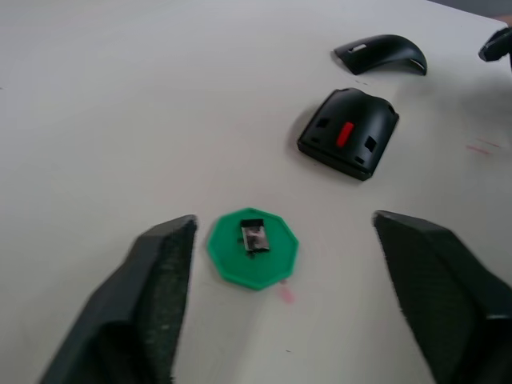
The distance from the camera to the glossy curved mouse cover at pixel 363,55 is 33 cm.
From the image, the width of the green octagonal disc at pixel 257,272 is estimated at 5 cm.
